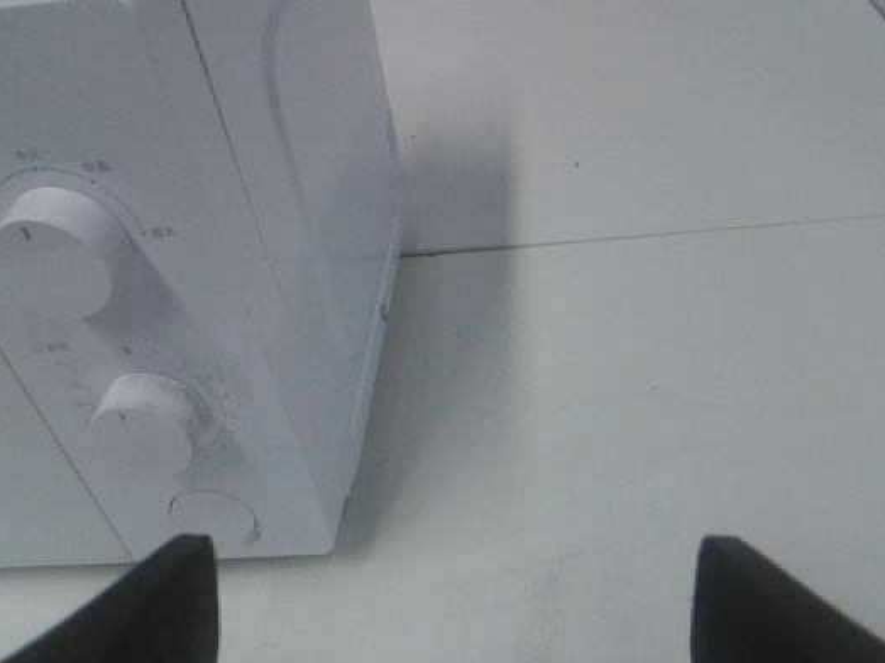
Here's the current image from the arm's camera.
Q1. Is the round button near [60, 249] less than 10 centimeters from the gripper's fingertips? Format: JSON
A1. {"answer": false}

